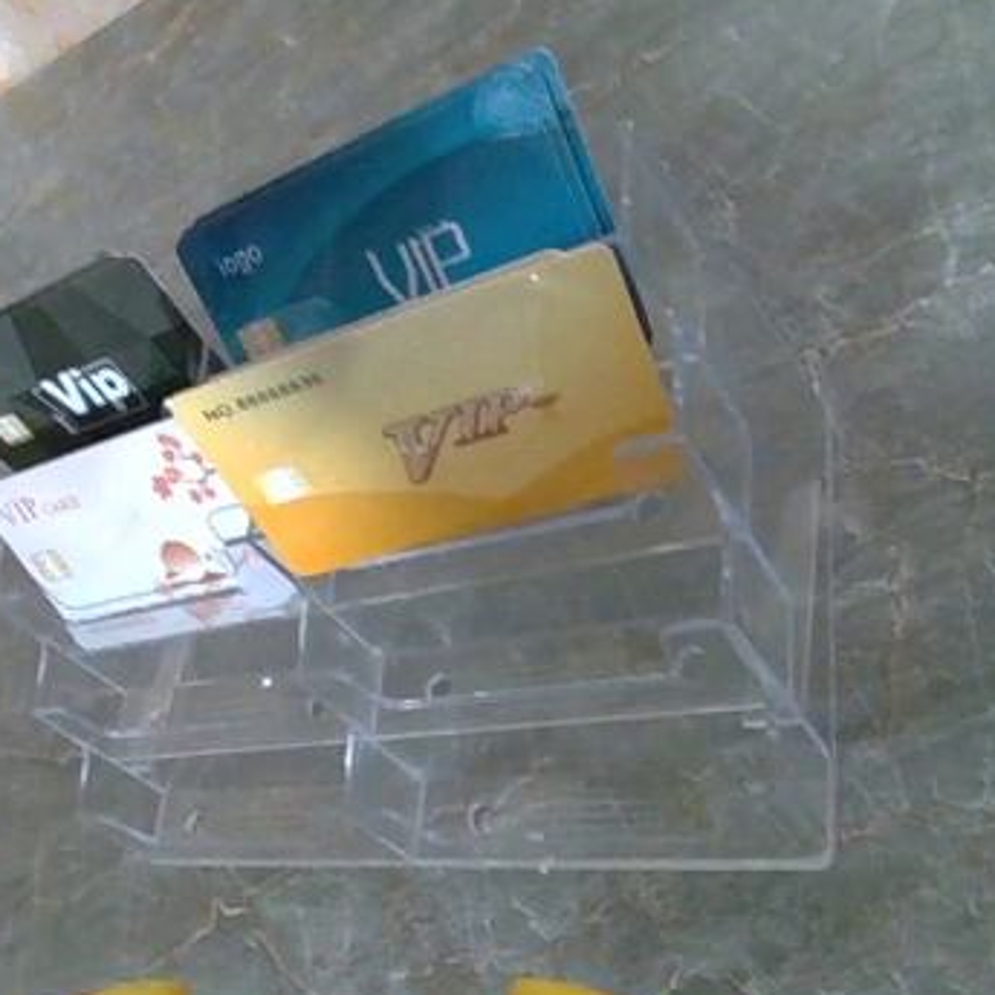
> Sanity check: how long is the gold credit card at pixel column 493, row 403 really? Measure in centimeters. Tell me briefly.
I'd guess 8.6 cm.
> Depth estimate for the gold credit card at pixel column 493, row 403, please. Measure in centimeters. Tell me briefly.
It's 21.1 cm away.
